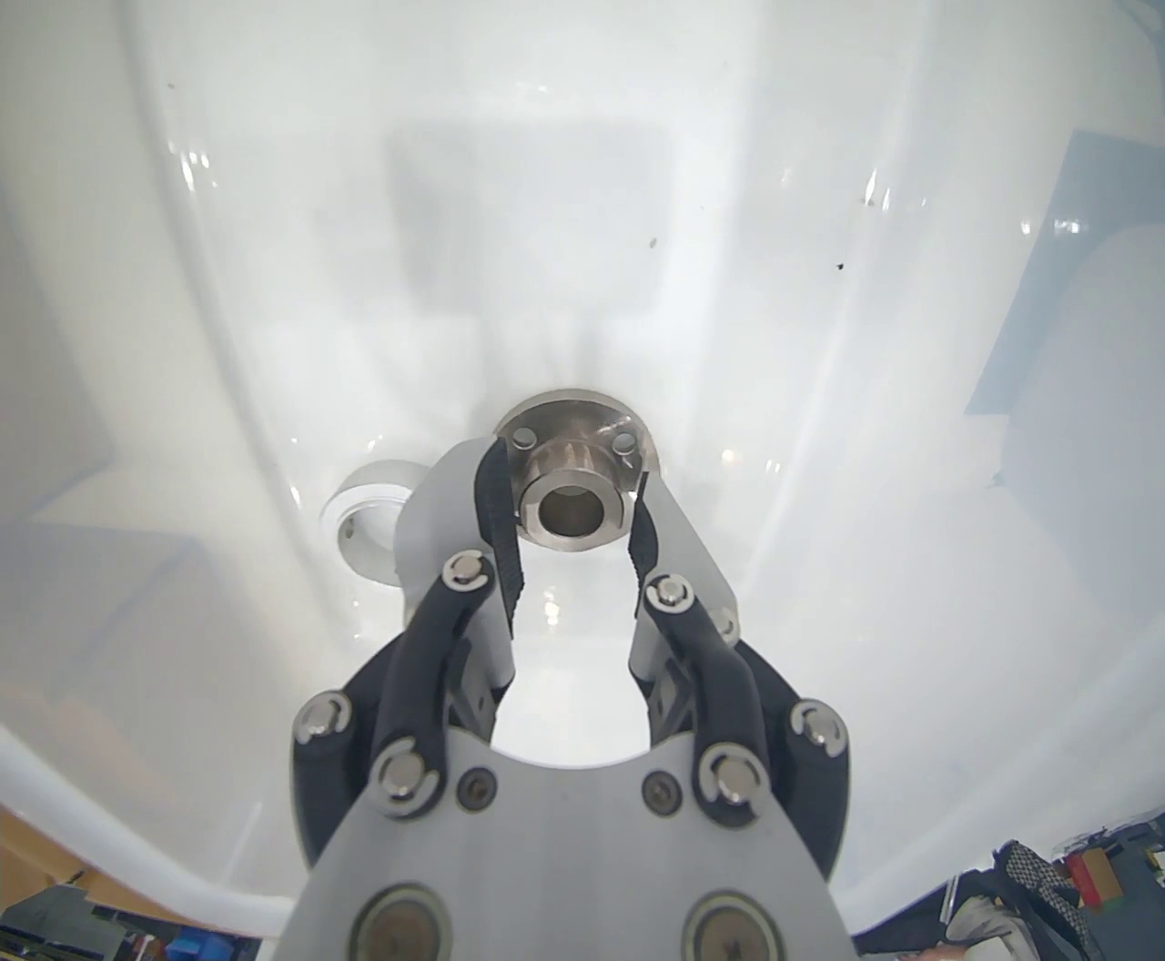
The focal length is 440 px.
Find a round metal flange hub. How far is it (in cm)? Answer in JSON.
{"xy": [580, 449], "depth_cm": 12.7}
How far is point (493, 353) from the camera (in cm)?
12.2
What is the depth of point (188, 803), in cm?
11.8
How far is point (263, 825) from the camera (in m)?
0.13
